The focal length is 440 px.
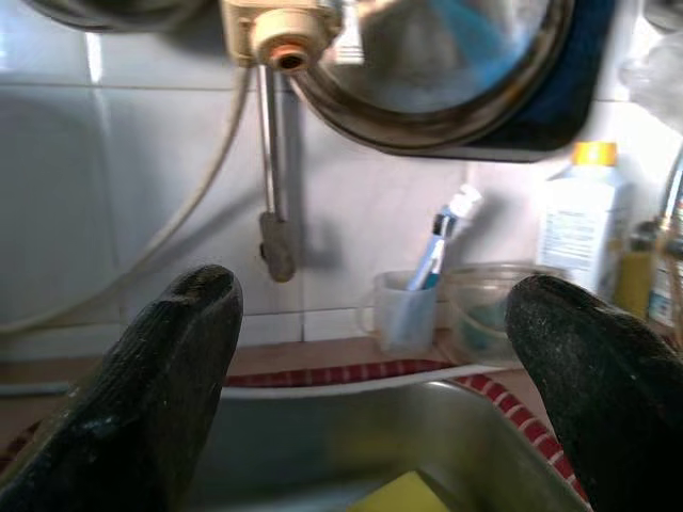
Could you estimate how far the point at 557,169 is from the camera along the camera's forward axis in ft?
1.62

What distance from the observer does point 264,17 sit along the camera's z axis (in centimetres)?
22.5

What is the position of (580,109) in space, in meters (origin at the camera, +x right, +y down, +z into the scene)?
(0.245, -0.149, 0.440)

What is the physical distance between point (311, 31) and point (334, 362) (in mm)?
324

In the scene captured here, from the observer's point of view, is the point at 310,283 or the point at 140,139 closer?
the point at 140,139

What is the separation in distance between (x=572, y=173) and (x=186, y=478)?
1.537 feet

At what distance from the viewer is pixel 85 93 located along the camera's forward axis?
0.39 metres

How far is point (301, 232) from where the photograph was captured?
46.2 centimetres

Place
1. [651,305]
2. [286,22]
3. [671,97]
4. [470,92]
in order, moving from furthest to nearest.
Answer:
1. [651,305]
2. [671,97]
3. [470,92]
4. [286,22]

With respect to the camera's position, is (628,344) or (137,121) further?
(137,121)

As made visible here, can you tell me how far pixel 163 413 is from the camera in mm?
64

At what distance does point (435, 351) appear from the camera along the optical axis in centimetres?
45.3

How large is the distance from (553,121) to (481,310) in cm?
21.0

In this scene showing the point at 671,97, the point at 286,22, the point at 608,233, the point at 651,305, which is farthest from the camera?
the point at 651,305

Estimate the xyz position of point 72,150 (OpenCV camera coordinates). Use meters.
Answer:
(-0.251, -0.095, 0.397)

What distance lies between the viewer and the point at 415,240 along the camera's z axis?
1.610 feet

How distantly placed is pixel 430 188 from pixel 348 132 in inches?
4.60

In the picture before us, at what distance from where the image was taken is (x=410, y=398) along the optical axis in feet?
1.41

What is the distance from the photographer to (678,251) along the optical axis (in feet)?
1.63

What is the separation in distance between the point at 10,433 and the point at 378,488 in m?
0.33

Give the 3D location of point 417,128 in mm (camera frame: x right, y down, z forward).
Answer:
(69, -116, 398)

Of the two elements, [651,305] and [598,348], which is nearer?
[598,348]

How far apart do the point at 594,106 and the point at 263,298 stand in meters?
0.44
